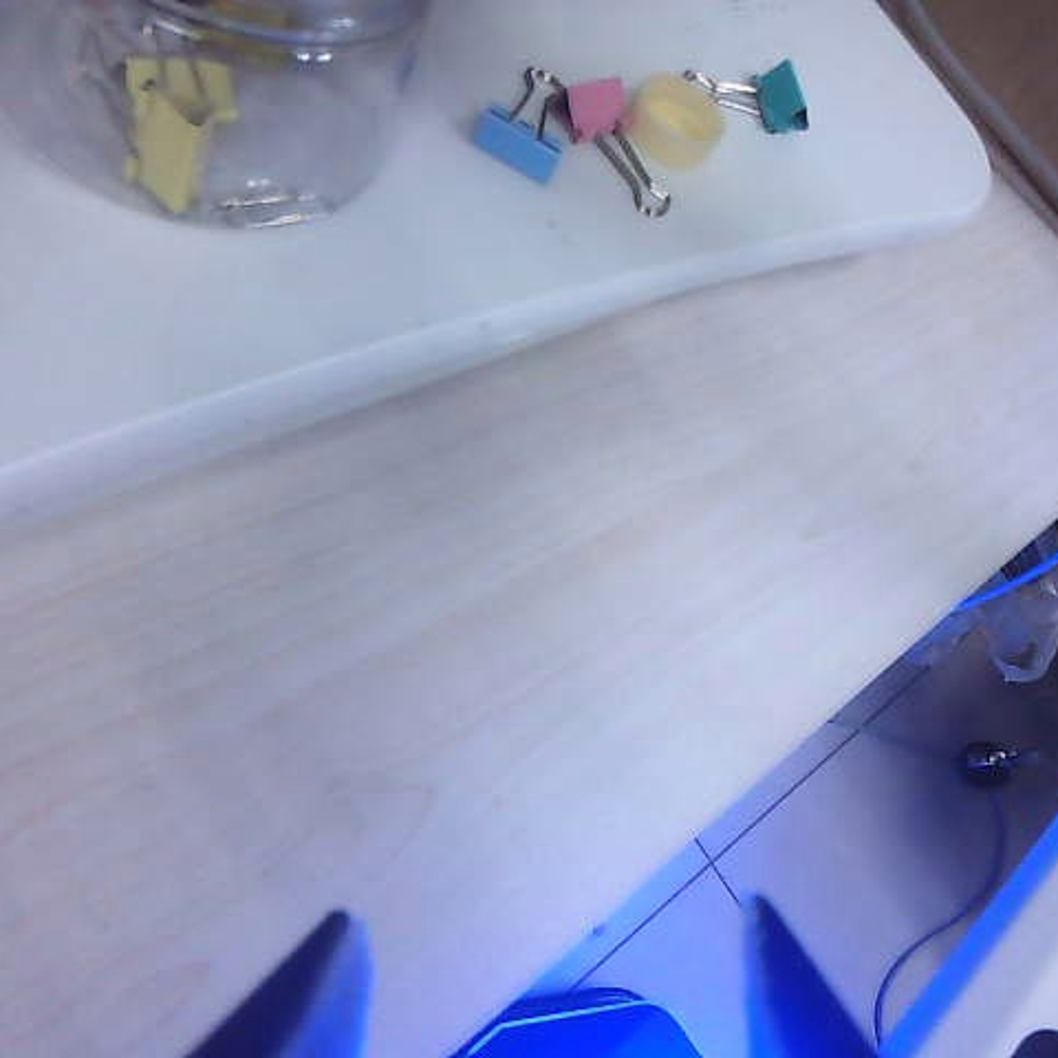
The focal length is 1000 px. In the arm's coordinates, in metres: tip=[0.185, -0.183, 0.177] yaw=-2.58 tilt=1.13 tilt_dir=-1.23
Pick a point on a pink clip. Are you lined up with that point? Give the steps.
Pink clip: at (596, 100)
Going straight down, the gripper lands: below the image
Offset right in the image: about 0.029 m
Offset up in the image: about 0.278 m
Image right, in the arm's axes = (cos(yaw), sin(yaw)) = (cos(-2.58), sin(-2.58)) = (-0.846, -0.533)
Image up, in the arm's axes = (-sin(yaw), cos(yaw)) = (0.533, -0.846)
Move = offset right * image right + offset up * image up = 0.029 * (-0.846, -0.533) + 0.278 * (0.533, -0.846) = (0.124, -0.251) m
Target = tip + move = (0.185, -0.183) + (0.124, -0.251) = (0.309, -0.434) m
Length of the move = sqrt(0.124^2 + (-0.251)^2) = 0.280 m
Lined up (within 0.02 m)? 0.280 >= 0.02, so no
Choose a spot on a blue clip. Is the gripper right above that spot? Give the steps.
Blue clip: at (508, 137)
Going straight down, the gripper lands: below the image
Offset right in the image: about 0.003 m
Offset up in the image: about 0.246 m
Image right, in the arm's axes = (cos(yaw), sin(yaw)) = (cos(-2.58), sin(-2.58)) = (-0.846, -0.533)
Image up, in the arm's axes = (-sin(yaw), cos(yaw)) = (0.533, -0.846)
Move = offset right * image right + offset up * image up = 0.003 * (-0.846, -0.533) + 0.246 * (0.533, -0.846) = (0.129, -0.210) m
Target = tip + move = (0.185, -0.183) + (0.129, -0.210) = (0.314, -0.393) m
Length of the move = sqrt(0.129^2 + (-0.210)^2) = 0.246 m
Lined up (within 0.02 m)? 0.246 >= 0.02, so no
